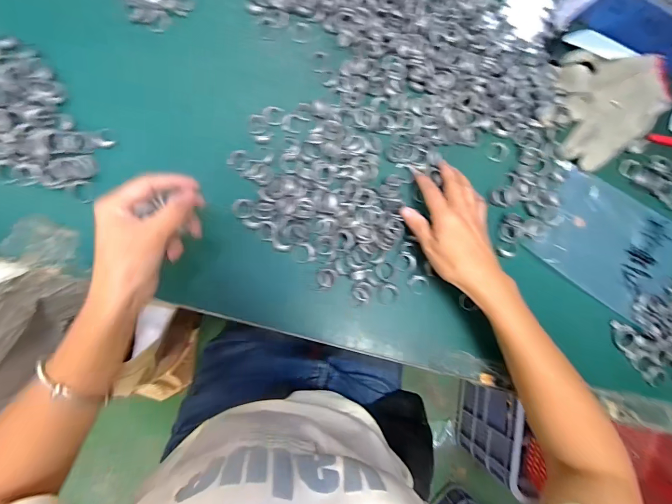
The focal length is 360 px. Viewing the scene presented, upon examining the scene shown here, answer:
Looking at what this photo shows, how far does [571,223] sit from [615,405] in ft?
0.726

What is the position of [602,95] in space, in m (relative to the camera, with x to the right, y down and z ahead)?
(0.353, -0.208, 0.474)

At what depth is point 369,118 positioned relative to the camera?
1.373ft

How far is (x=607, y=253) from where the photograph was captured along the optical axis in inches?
17.68

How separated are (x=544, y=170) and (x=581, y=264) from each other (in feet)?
0.408

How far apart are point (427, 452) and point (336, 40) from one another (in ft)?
1.979

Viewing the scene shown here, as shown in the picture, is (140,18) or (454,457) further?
(454,457)

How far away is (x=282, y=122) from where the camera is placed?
417mm

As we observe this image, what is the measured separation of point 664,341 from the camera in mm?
425

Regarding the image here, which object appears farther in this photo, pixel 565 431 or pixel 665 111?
pixel 665 111

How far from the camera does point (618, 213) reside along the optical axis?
1.505 feet

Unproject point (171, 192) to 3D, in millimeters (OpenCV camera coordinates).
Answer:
(-145, -53, 316)

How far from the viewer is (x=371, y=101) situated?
434 millimetres

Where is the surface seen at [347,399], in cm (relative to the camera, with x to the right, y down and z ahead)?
(1.6, 20.4, 49.4)

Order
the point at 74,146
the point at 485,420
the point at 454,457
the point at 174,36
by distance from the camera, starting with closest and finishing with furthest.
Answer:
the point at 74,146, the point at 174,36, the point at 485,420, the point at 454,457

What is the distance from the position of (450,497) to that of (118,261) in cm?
116.1

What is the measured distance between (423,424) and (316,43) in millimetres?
614

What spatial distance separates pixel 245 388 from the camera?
485 mm

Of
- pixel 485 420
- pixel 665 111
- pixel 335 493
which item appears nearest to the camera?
pixel 335 493

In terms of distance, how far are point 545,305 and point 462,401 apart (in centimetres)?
80.1

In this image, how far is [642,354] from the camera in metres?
0.428

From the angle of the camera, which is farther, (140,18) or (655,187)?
(655,187)

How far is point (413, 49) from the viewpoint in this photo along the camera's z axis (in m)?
0.435
